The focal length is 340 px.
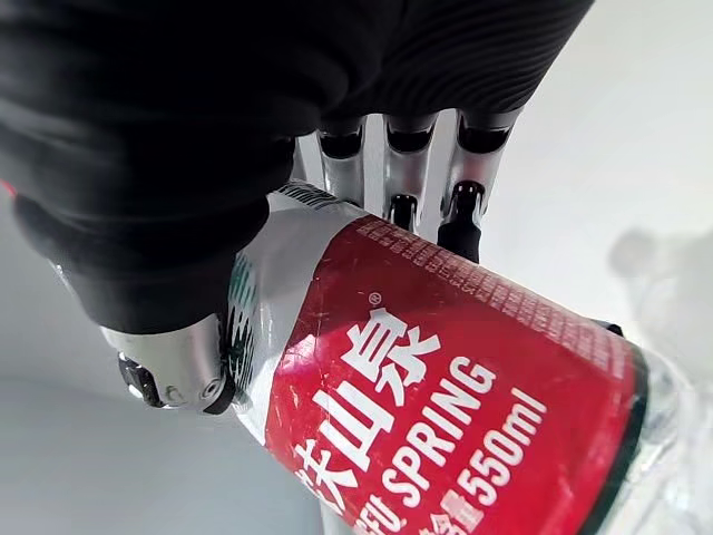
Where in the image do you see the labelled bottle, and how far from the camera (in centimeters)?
(445, 412), 6.6 centimeters

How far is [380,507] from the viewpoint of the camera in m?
0.070

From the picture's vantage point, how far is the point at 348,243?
3.45 inches

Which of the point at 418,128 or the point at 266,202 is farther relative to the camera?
the point at 418,128

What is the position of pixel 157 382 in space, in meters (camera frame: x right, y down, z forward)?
(-0.046, 0.025, 0.081)

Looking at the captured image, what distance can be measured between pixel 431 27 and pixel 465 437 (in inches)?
2.90

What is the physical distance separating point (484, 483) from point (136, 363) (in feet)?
0.257

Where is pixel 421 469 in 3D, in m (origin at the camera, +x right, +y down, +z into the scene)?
(0.015, 0.038, 0.066)

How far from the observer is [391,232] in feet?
0.306

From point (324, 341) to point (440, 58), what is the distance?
6.2 cm

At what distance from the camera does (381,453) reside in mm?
69

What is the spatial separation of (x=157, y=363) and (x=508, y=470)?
7.7 cm

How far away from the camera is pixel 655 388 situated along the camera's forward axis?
65mm

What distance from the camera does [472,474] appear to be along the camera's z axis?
0.208ft

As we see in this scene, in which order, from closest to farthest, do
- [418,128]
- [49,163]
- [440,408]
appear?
[49,163] → [440,408] → [418,128]

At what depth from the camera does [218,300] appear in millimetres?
75

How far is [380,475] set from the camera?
2.72 inches

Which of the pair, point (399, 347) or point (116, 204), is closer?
point (116, 204)
